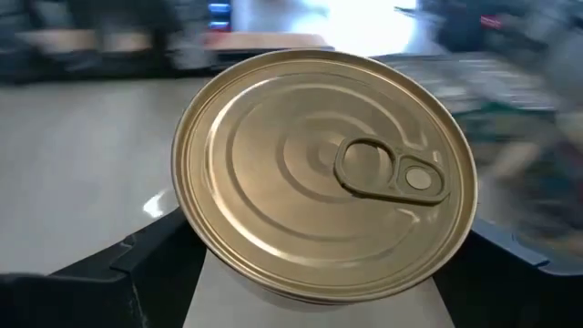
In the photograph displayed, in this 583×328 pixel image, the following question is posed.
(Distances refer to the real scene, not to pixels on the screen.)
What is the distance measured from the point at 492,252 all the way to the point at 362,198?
3.3 centimetres

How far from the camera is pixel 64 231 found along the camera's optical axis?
322 millimetres

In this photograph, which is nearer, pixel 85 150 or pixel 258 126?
pixel 258 126

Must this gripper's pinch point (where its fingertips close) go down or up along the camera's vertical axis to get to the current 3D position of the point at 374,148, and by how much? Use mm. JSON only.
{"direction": "up", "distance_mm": 23}

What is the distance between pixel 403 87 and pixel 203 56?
0.54m

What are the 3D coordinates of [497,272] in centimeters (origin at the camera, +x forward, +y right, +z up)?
(6.9, 4.9, -2.5)

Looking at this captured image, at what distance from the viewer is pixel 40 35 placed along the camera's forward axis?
1.640ft

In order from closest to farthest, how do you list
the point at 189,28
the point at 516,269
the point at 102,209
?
the point at 516,269 → the point at 102,209 → the point at 189,28

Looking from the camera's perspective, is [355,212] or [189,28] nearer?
[355,212]

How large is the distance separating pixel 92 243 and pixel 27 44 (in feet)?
1.25

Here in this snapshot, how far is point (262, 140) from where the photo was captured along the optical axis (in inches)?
3.47

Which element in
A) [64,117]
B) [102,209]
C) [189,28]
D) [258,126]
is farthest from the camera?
[189,28]

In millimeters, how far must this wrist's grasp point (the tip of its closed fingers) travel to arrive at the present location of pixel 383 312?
265

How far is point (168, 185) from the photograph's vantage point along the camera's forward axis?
384 mm

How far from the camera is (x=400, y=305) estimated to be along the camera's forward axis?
0.32 metres

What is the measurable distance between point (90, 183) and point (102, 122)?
120 mm

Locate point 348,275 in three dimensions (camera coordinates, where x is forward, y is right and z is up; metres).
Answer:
(0.074, 0.014, -0.028)

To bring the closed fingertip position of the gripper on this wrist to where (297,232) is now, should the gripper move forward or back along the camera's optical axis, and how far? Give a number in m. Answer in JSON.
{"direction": "back", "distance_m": 0.030}

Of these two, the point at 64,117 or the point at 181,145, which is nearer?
the point at 181,145

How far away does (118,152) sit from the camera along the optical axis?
40.8cm

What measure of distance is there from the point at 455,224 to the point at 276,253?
50 millimetres

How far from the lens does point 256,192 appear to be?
0.08 m

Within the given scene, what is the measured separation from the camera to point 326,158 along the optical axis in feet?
0.29

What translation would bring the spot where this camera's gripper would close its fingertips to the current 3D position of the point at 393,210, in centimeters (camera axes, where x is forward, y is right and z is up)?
(-2.7, 1.8, 0.6)

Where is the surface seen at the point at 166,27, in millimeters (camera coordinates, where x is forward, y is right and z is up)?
(486, -207, 227)

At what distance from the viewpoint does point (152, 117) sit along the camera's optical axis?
46.7 centimetres
